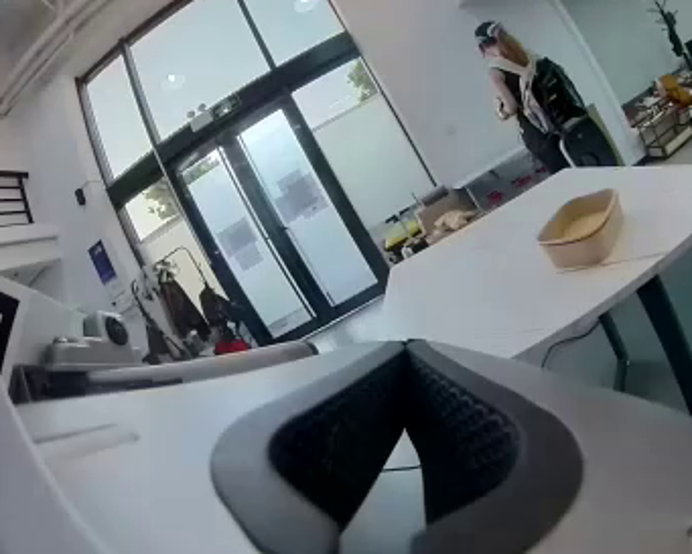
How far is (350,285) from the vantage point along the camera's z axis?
365.8 centimetres

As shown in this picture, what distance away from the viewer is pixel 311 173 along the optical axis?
3.370 m

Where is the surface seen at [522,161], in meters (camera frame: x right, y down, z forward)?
(1.593, -1.003, 2.337)

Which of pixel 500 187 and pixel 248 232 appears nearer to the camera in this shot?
pixel 500 187

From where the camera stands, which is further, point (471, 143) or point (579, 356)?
point (471, 143)

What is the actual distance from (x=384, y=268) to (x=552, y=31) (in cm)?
346.9

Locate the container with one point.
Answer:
[583,226]

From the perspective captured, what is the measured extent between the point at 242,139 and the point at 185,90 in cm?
106.0

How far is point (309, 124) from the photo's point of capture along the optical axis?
3.232 meters

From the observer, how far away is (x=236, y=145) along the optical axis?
3409 mm

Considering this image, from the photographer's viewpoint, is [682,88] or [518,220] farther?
[682,88]

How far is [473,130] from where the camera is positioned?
2.756 m

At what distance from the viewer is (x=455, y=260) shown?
2.536 feet

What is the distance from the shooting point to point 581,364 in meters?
1.169

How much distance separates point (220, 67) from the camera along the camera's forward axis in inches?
124.51

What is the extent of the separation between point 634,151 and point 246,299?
16.687ft

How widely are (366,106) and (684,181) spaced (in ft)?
10.794

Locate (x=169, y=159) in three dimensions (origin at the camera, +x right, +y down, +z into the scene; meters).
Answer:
(-2.260, -1.337, 3.516)
